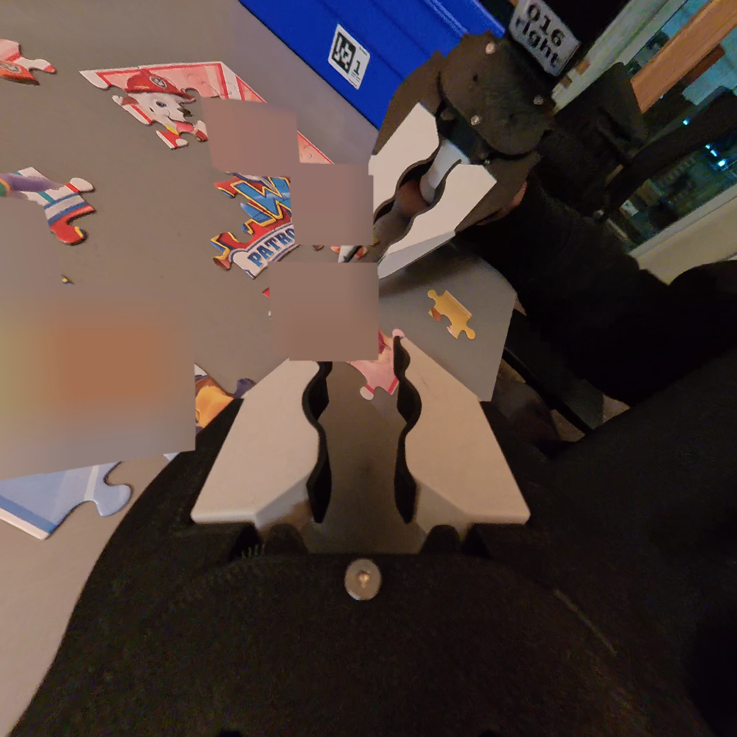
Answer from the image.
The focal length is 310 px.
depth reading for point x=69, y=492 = 11.2 cm.
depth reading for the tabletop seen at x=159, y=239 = 17.0 cm.
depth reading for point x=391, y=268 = 19.0 cm.
